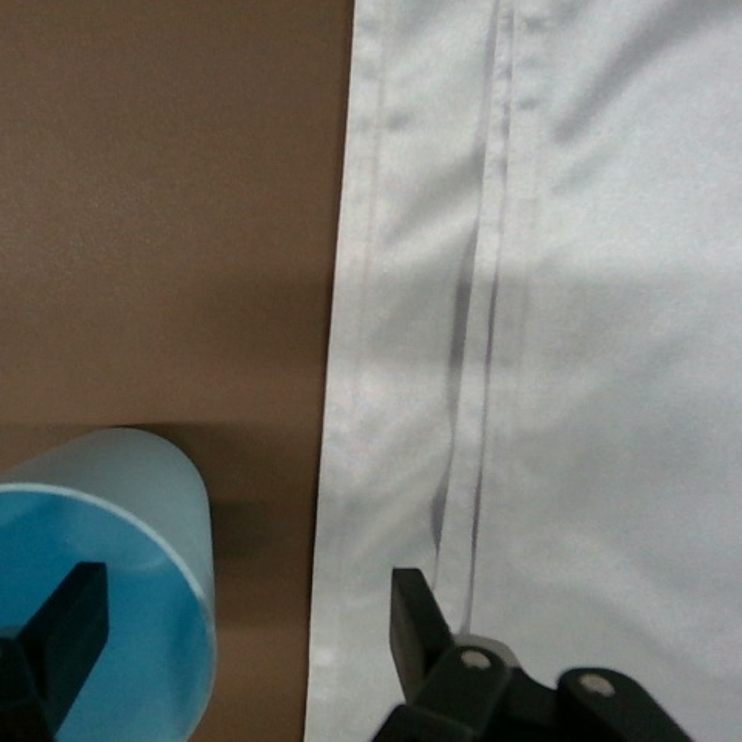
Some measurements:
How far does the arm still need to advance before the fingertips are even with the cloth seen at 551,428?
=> About 4.4 cm along the axis.
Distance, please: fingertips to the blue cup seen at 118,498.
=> I'd put it at 5.9 cm.
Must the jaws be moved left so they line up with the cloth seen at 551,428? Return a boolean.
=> False
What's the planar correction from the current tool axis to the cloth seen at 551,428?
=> The gripper should go 10.1 cm right and 4.1 cm up.
